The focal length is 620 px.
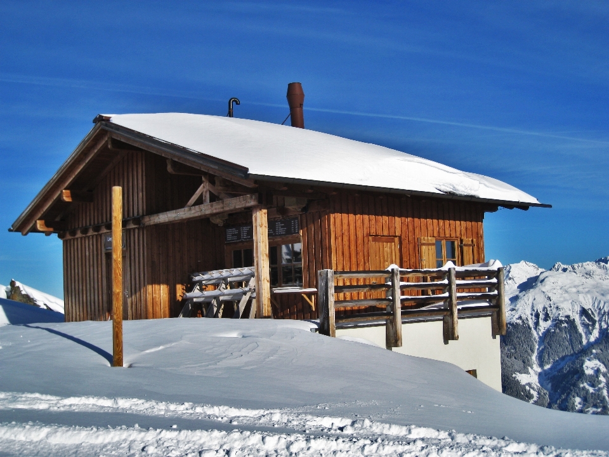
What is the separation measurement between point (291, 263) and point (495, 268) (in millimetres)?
4355

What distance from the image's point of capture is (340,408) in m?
5.71

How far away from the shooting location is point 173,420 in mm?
4672

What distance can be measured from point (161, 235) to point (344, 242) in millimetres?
4871

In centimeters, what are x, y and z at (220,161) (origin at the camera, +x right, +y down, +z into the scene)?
(-150, -119, 1113)

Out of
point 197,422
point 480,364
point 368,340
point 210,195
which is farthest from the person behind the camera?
point 210,195

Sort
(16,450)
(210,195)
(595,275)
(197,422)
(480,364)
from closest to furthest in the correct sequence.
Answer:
1. (16,450)
2. (197,422)
3. (480,364)
4. (210,195)
5. (595,275)

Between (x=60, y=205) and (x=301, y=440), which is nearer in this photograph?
(x=301, y=440)

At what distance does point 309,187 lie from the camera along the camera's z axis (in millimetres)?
12703

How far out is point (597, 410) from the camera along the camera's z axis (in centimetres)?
2839

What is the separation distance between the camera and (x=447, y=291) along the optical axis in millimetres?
12117

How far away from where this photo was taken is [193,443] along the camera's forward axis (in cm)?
412

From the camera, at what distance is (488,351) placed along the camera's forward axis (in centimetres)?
1342

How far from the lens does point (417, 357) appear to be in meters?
10.1

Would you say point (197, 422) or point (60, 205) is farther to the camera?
point (60, 205)

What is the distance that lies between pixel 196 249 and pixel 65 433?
11.8 metres

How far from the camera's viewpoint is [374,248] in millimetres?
13938

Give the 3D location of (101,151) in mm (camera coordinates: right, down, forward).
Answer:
(-5105, -1935, 15672)

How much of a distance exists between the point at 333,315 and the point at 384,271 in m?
1.40

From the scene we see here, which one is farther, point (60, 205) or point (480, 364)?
point (60, 205)

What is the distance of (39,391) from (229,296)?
7.81m

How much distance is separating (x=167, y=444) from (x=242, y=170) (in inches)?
276

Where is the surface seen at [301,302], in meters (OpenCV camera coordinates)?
(-0.08, 1.60, 13.53)
